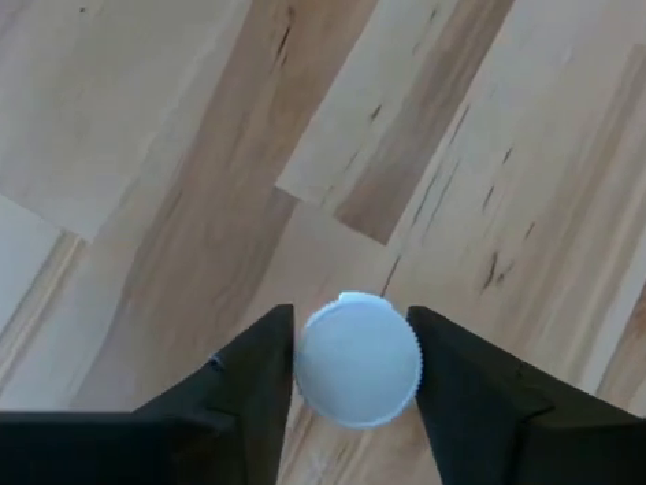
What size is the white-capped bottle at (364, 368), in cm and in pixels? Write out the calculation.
Real span: about 2.7 cm
Edges: (311, 315), (404, 408)
Span in pixels = sqrt((404 - 311)^2 + (408 - 315)^2) = 132 px
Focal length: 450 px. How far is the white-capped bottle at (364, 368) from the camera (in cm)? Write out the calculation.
Distance from the camera = focal length * real span / span in pixels = 450 * 2.7 / 132 = 9.2 cm
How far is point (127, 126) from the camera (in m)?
0.156
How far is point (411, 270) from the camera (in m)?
0.156
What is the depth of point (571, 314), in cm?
15.7
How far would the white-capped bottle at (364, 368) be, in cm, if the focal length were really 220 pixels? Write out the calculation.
Distance from the camera = focal length * real span / span in pixels = 220 * 2.7 / 132 = 4.5 cm
